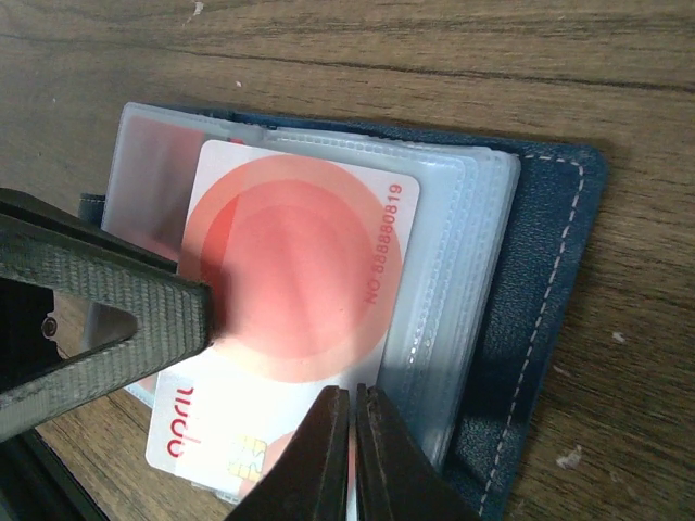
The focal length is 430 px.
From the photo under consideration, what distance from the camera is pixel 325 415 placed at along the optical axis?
7.8cm

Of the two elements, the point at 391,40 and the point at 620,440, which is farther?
the point at 391,40

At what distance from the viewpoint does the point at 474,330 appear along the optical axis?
3.38 inches

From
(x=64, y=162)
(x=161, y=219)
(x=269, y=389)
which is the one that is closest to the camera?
(x=269, y=389)

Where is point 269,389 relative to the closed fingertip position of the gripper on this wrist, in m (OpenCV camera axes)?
(-0.020, -0.003, 0.007)

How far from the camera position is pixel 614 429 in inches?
3.11

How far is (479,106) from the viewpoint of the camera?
0.098 m

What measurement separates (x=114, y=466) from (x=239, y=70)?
0.511 ft

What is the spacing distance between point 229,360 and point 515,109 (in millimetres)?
90

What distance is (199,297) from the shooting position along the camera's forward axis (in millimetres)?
96

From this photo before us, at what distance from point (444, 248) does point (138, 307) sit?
0.222ft

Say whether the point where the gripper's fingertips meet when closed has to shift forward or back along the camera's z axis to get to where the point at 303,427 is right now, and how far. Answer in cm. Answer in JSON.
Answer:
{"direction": "back", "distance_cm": 2.2}

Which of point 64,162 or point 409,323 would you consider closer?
point 409,323

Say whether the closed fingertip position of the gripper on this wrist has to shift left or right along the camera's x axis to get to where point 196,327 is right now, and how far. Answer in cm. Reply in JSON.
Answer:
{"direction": "left", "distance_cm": 3.6}

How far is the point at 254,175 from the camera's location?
4.15 inches

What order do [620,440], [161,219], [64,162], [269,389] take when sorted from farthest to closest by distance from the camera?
[64,162] > [161,219] > [269,389] > [620,440]

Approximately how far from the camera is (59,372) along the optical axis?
0.297 feet

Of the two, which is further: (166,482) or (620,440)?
(166,482)

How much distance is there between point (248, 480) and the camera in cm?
10.6

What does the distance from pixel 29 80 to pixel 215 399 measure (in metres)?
0.233

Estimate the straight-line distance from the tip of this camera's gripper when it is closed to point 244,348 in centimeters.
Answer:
3.1

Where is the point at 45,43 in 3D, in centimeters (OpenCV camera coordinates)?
(-16.2, -11.7, 22.7)

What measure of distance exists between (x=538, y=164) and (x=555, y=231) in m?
0.014

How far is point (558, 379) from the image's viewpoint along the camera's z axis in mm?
85

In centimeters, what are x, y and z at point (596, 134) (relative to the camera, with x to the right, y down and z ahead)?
(5.1, -2.5, 8.4)

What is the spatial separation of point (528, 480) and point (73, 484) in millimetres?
193

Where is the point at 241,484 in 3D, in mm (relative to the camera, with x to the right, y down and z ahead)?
(-26, 57, 107)
